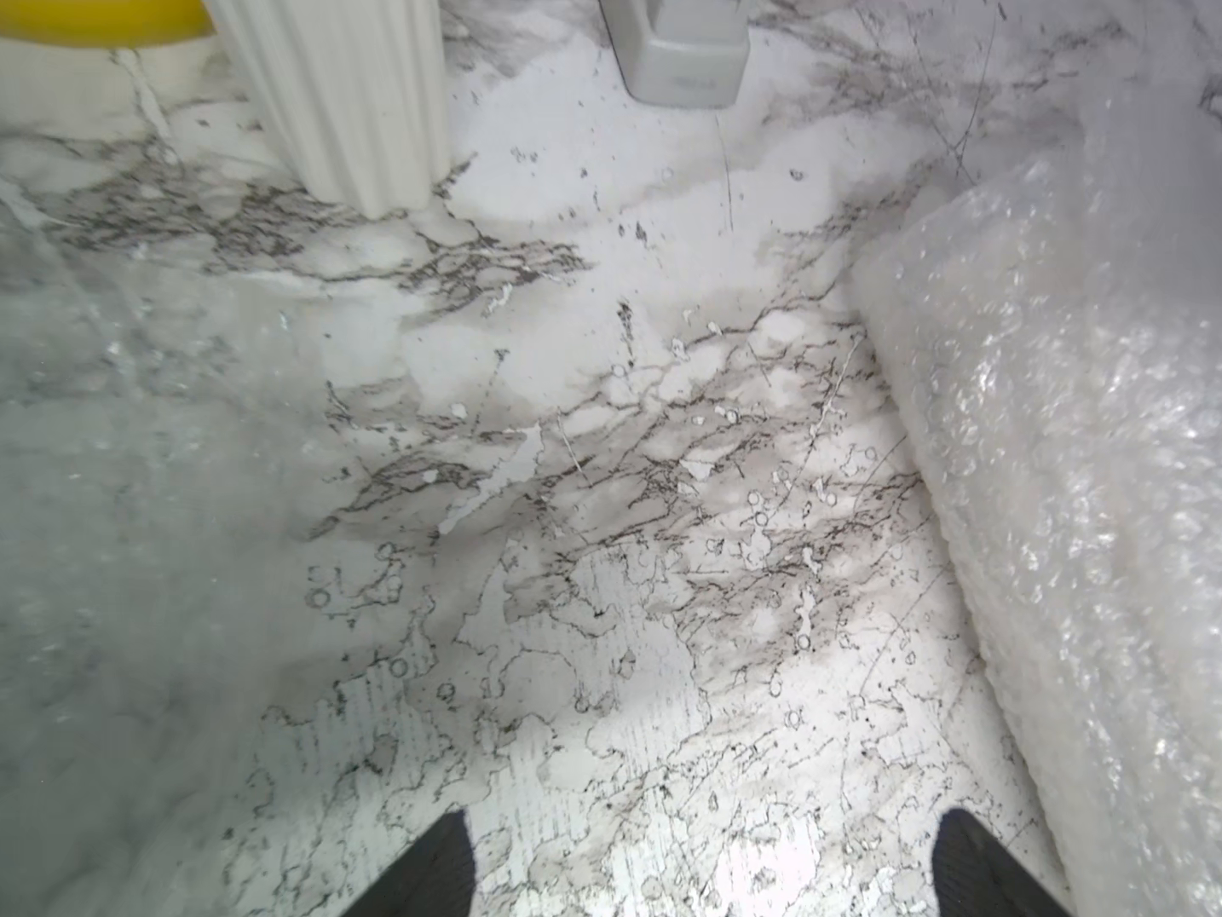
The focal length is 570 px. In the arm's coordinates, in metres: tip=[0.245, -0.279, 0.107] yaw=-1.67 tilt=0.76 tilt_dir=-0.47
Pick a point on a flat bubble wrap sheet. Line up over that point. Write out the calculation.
Flat bubble wrap sheet: pixel (34, 527)
Going straight down, the gripper lands at: (591, 749)
Error right in the picture: about -0.151 m
Error up in the picture: about 0.060 m
Picture right, in the arm's axes = (cos(yaw), sin(yaw)) = (cos(-1.67), sin(-1.67)) = (-0.099, -0.995)
Picture up, in the arm's axes = (-sin(yaw), cos(yaw)) = (0.995, -0.099)
Move = error right * picture right + error up * picture up = -0.151 * (-0.099, -0.995) + 0.060 * (0.995, -0.099) = (0.075, 0.144) m
Target = tip + move = (0.245, -0.279) + (0.075, 0.144) = (0.320, -0.135) m
Length of the move = sqrt(0.075^2 + 0.144^2) = 0.162 m
Lined up before moving (within 0.02 m)? 0.162 >= 0.02, so no
